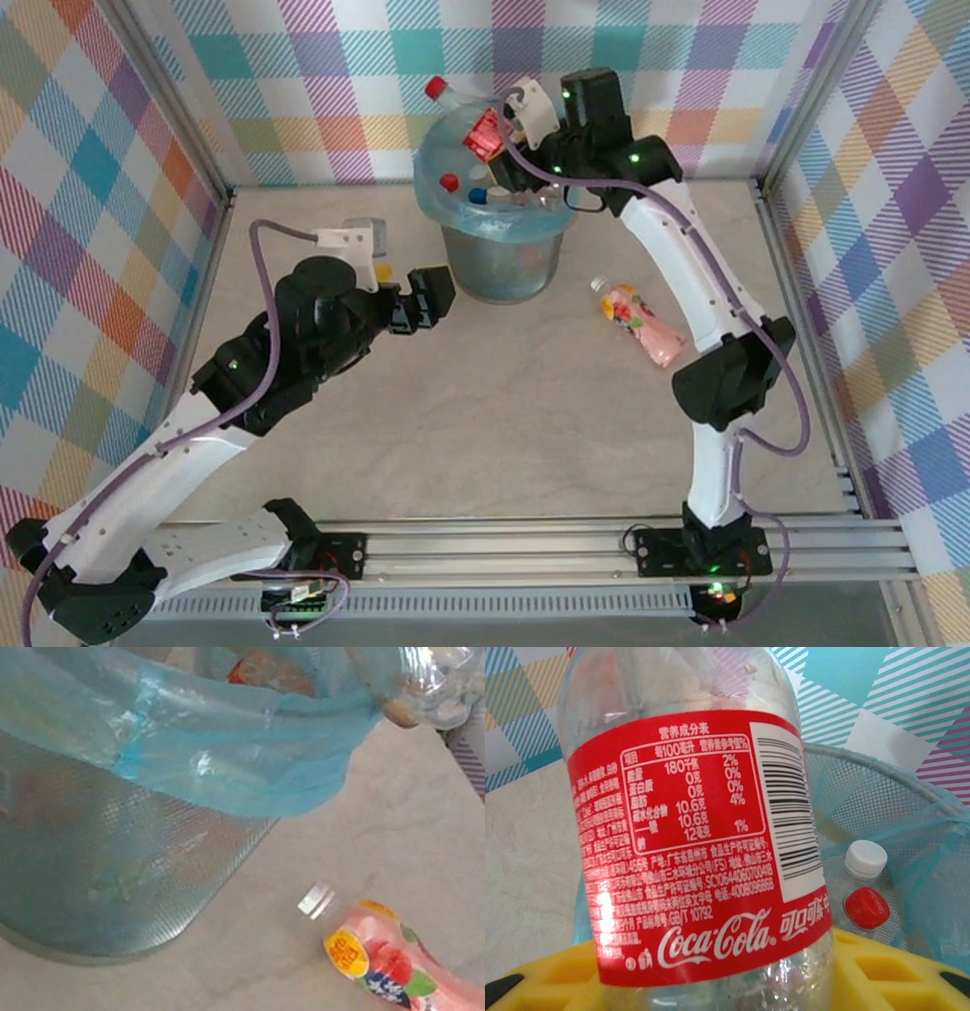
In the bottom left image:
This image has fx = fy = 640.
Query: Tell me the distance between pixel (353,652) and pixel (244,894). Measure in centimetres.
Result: 31.4 centimetres
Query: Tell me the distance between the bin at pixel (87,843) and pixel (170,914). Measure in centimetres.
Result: 10.4 centimetres
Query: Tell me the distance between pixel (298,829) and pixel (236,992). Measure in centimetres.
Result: 20.6 centimetres
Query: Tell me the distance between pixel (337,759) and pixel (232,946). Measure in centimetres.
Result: 26.3 centimetres
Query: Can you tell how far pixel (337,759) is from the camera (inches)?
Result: I'd say 12.4 inches.
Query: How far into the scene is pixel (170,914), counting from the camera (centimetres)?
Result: 44.0 centimetres.
